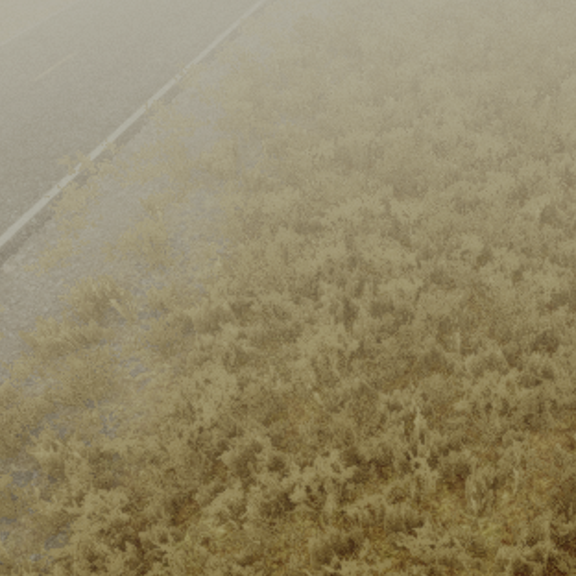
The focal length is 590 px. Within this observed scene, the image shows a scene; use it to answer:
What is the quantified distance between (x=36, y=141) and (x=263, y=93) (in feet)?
14.4

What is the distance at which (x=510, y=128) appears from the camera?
977 cm

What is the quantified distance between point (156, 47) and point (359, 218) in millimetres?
10467

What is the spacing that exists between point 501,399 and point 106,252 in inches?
239

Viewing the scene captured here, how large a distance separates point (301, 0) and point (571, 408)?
16060 millimetres

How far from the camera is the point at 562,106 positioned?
995 cm

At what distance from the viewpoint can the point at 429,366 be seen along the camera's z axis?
6134mm

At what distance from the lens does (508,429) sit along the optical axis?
5073 mm

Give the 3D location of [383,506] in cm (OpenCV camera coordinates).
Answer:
(79, 186, 474)

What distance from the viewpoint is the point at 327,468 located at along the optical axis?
15.8 feet

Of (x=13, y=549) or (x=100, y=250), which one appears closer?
(x=13, y=549)

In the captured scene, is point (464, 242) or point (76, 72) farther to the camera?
point (76, 72)

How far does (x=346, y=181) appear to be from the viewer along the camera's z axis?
921cm

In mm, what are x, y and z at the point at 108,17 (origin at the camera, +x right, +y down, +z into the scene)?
(-4733, -7283, 19817)

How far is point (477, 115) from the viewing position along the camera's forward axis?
34.2 feet

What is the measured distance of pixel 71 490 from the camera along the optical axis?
5742mm

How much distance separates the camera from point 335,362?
5813mm

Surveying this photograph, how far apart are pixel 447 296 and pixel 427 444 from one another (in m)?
1.94

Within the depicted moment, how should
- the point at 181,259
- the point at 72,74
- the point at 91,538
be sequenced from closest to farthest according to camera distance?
the point at 91,538
the point at 181,259
the point at 72,74

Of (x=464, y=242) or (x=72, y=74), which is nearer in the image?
(x=464, y=242)

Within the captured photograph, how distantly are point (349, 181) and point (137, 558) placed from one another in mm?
6082

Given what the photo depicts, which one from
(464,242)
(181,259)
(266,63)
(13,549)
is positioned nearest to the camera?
(13,549)

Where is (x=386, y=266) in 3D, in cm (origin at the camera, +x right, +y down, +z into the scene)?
(120, -23, 711)
